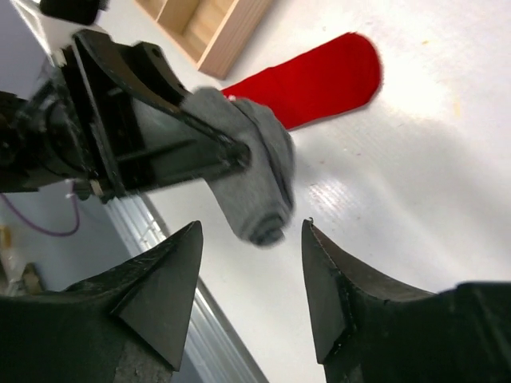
What left-right shift would put the TCP in line with the red sock at <330, 80> (mm)?

Right 78 millimetres

How far ahead, along the approach direction, is the grey sock at <254, 197> from the gripper fingers (mm)?

29 millimetres

Approach-axis distance from fingertips to the red sock at <330, 80>, please. (in mm)

226 millimetres

